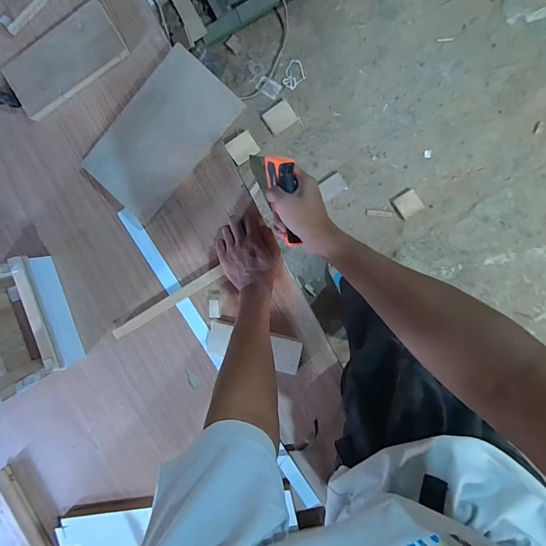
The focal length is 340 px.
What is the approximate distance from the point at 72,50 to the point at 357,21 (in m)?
1.020

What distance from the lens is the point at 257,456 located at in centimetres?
27.7

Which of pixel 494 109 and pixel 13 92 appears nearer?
pixel 13 92

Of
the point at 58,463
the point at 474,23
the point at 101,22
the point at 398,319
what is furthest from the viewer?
the point at 474,23

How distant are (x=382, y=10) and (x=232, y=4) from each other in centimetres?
52.5

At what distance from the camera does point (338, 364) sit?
1.988ft

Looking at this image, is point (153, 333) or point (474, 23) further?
point (474, 23)

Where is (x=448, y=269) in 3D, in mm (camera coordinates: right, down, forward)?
(651, -19, 1270)

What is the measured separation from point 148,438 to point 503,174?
138.2 cm

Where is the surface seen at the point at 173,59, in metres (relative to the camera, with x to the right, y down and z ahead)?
(-0.159, -0.341, 0.522)

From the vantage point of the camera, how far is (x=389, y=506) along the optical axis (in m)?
0.302

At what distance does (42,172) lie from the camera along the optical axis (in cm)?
59.1

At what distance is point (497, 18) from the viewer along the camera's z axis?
1.127 meters

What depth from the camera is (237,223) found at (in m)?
0.544

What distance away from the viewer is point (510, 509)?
398mm

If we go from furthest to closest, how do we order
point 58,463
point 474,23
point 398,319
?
point 474,23 → point 58,463 → point 398,319

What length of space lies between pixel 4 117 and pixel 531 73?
5.002 ft

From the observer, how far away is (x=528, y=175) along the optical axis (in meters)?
1.209

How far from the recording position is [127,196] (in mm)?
575

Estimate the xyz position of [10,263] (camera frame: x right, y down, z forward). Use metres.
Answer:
(-0.431, -0.018, 0.546)

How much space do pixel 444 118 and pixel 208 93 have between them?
1.016 meters

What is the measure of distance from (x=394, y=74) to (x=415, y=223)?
20.95 inches

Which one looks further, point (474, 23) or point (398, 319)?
point (474, 23)
